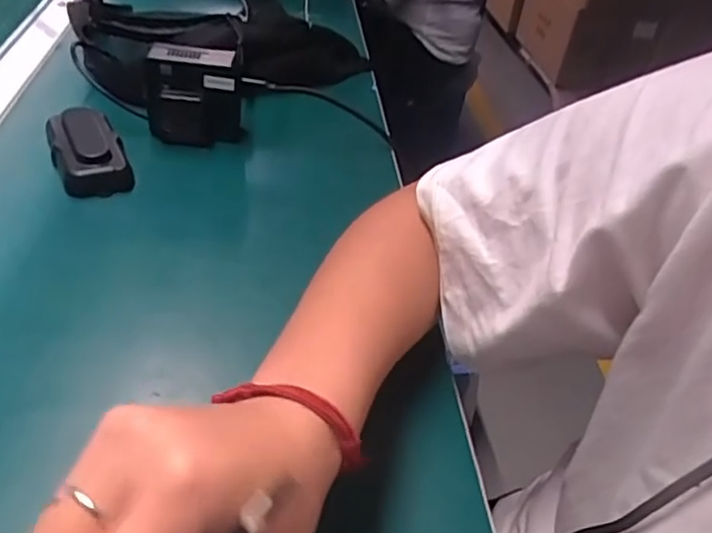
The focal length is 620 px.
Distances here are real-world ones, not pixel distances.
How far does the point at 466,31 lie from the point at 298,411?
1287 mm

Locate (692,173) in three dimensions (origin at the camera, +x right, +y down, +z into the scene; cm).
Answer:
(11.5, -3.2, 21.0)

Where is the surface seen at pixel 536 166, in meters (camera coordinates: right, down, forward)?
(0.084, -0.047, 0.288)

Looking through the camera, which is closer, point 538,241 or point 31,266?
point 538,241

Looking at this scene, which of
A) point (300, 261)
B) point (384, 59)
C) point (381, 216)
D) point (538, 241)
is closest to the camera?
point (538, 241)

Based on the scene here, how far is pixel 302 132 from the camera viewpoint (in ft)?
1.78

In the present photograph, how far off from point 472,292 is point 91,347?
0.22m

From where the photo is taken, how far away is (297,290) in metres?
0.44

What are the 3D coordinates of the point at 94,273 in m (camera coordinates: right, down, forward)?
(-0.171, 0.005, 0.404)

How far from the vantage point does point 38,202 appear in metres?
0.46

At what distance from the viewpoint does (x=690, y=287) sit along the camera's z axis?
0.22 meters

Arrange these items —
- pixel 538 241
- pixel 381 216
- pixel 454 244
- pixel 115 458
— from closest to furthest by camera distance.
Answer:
pixel 115 458 < pixel 538 241 < pixel 454 244 < pixel 381 216

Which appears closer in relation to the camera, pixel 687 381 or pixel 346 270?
pixel 687 381

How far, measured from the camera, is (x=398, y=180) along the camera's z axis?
0.59 metres

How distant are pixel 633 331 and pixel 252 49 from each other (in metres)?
0.47

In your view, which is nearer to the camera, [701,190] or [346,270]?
[701,190]

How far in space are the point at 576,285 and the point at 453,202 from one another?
0.09 m

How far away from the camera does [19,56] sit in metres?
0.76

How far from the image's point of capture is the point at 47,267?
1.319ft

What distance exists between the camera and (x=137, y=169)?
0.49 meters

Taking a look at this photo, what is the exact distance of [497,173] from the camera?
0.31 meters

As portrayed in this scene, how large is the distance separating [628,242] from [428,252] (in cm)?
12.4

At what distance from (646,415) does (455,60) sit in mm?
1231
